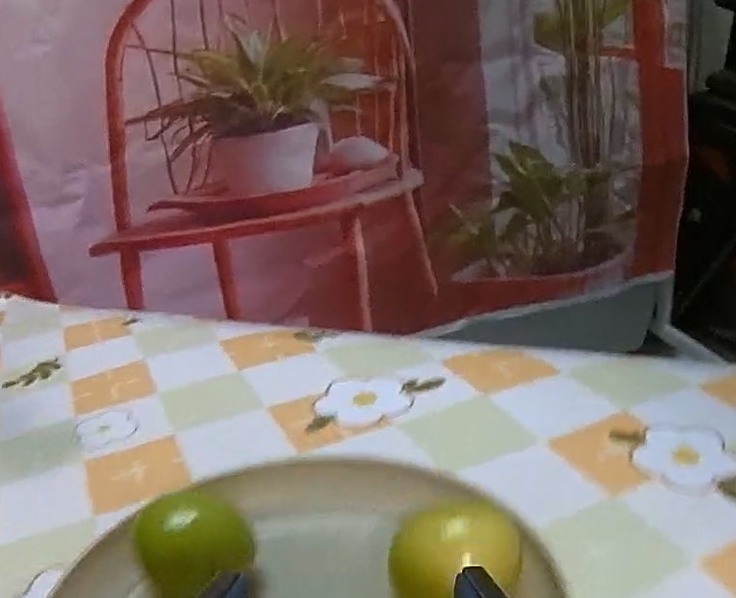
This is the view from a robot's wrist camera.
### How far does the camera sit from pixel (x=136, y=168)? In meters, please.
Close to 0.87 meters.

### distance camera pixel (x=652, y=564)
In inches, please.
I'd say 10 inches.

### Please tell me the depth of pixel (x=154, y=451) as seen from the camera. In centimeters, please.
38 centimeters or so.

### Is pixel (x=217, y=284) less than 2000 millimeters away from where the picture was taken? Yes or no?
Yes

